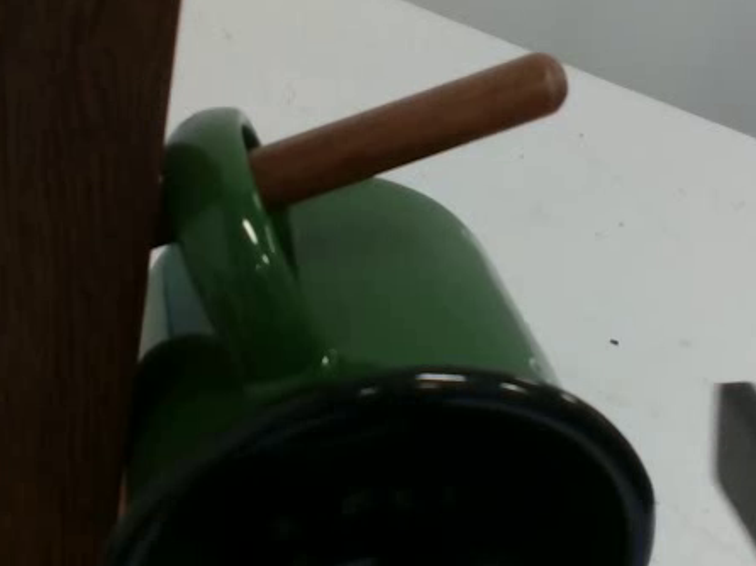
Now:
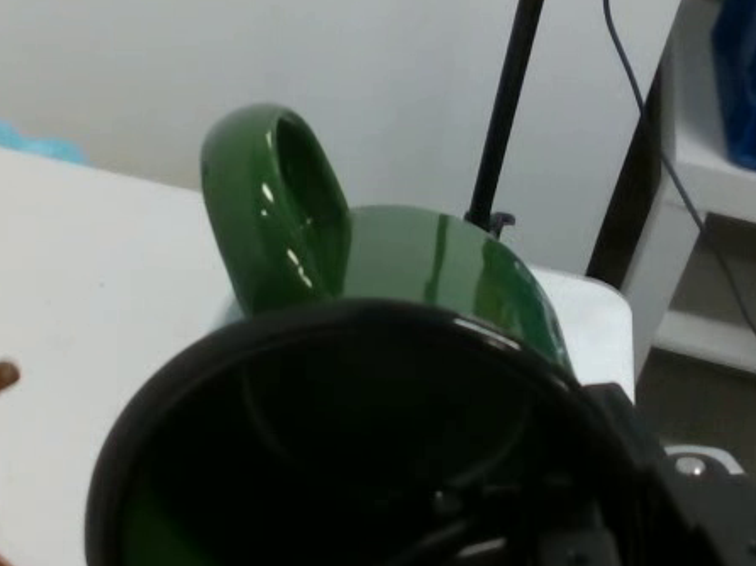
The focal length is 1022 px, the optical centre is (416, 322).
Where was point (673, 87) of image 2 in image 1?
out of view
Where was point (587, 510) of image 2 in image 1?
on the gripper
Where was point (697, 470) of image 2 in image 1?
on the gripper
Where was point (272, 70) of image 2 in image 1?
out of view
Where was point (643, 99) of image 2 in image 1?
out of view
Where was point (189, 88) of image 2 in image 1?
out of view
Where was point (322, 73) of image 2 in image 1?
out of view
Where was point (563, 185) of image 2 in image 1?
out of view
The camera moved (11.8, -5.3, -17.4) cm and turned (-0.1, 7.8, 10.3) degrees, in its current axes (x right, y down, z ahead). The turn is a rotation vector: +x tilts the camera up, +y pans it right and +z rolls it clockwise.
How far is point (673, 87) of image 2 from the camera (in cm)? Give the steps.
Match in image 1: out of view, so can't triangulate
Depth by eye ≈ 123.1 cm
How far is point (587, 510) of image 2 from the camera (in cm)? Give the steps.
Match in image 1: it moves with the camera, so can't triangulate
Depth by eye ≈ 14.1 cm
